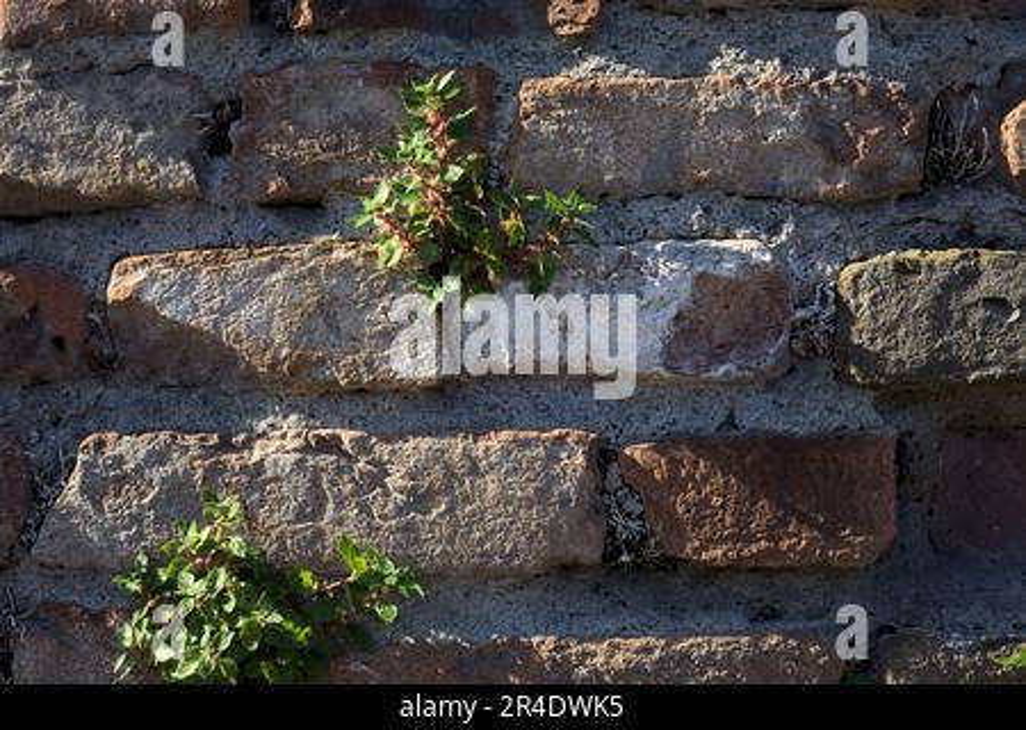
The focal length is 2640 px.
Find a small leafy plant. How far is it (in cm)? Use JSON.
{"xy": [249, 605], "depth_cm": 125.3}
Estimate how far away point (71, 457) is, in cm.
129.8
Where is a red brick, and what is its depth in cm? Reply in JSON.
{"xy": [721, 138], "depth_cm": 127.1}
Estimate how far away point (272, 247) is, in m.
1.286
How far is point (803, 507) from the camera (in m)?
1.255
